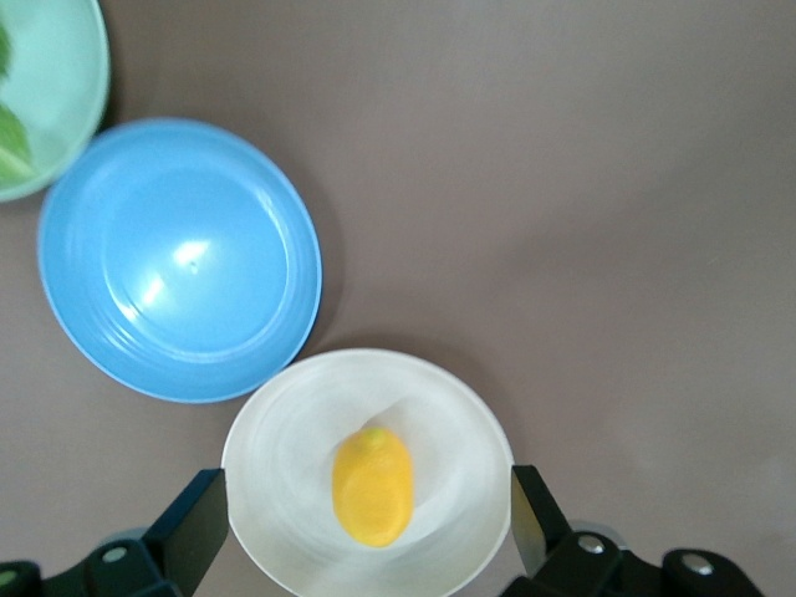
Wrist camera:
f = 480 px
Seen from the camera, the lemon lies at a depth of 32.5cm.
